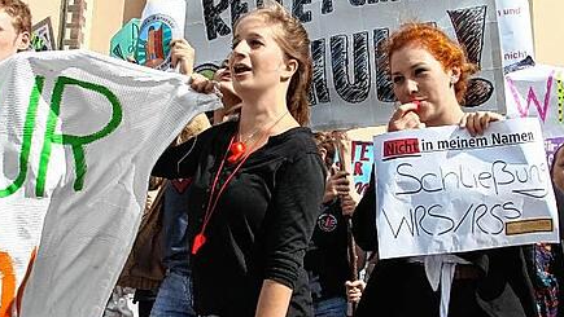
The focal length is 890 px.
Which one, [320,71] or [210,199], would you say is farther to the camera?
[320,71]

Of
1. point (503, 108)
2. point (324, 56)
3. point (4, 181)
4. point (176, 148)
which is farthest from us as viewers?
point (324, 56)

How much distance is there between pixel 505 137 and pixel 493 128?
0.05 meters

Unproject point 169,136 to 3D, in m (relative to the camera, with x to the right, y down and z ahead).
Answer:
(-0.36, -0.07, 2.82)

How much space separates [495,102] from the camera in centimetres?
460

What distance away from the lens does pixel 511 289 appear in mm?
2688

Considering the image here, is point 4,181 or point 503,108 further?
point 503,108

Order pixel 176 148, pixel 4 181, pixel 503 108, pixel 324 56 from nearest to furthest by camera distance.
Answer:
pixel 4 181 < pixel 176 148 < pixel 503 108 < pixel 324 56

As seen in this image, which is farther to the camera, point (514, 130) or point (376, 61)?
point (376, 61)

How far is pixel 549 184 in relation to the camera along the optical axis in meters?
2.76

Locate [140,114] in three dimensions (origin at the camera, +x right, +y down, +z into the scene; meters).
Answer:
(-0.45, -0.14, 2.82)

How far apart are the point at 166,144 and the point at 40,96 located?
0.41 meters

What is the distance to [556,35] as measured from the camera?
26.4 m

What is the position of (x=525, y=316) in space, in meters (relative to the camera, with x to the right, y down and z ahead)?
(0.73, 0.48, 2.66)

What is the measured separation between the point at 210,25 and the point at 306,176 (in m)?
3.13

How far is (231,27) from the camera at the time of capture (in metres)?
5.40

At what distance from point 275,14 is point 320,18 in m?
2.63

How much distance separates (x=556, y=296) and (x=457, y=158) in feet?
7.79

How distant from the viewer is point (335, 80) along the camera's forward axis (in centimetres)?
522

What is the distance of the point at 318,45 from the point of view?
217 inches

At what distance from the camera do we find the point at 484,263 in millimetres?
2681

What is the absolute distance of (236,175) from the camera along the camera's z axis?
2.67 metres

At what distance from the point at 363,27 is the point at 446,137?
8.48 feet
